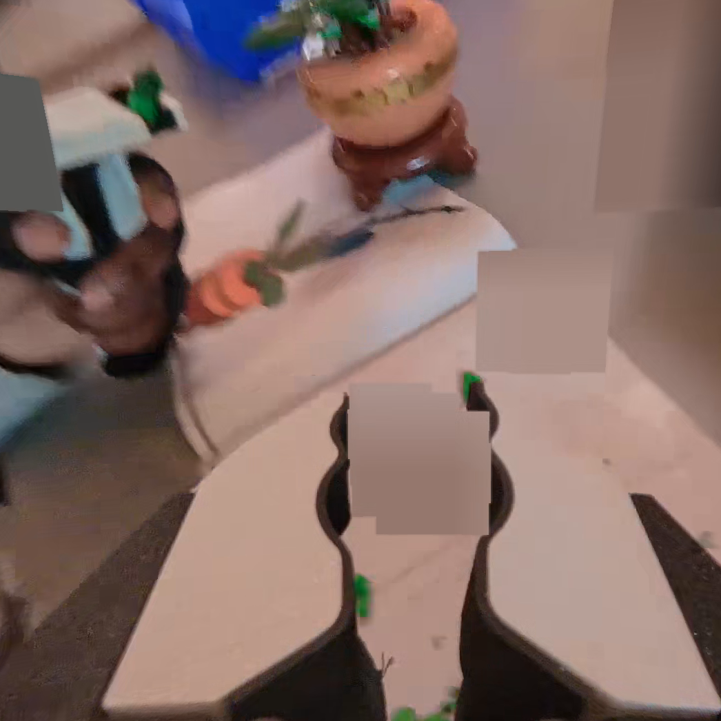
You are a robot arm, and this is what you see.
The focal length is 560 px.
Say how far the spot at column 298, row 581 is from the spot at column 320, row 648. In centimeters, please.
1.2 centimeters

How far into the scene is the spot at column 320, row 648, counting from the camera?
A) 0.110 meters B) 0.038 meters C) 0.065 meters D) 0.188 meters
C) 0.065 meters

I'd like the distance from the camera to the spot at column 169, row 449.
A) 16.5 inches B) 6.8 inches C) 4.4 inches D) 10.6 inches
D) 10.6 inches

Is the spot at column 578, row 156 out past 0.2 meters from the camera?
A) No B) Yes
B) Yes

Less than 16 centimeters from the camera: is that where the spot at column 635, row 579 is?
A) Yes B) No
A) Yes

